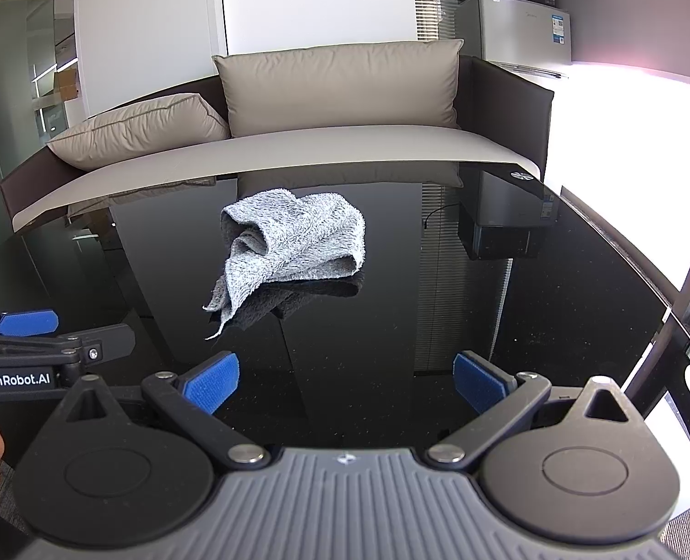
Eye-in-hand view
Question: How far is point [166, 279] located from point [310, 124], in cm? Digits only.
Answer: 109.7

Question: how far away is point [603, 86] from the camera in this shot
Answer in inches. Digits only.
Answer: 36.7

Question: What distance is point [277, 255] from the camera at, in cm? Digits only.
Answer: 28.1

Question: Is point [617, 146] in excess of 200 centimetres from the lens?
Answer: No

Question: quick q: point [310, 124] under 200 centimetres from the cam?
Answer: Yes

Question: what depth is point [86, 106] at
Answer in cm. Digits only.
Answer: 146.4

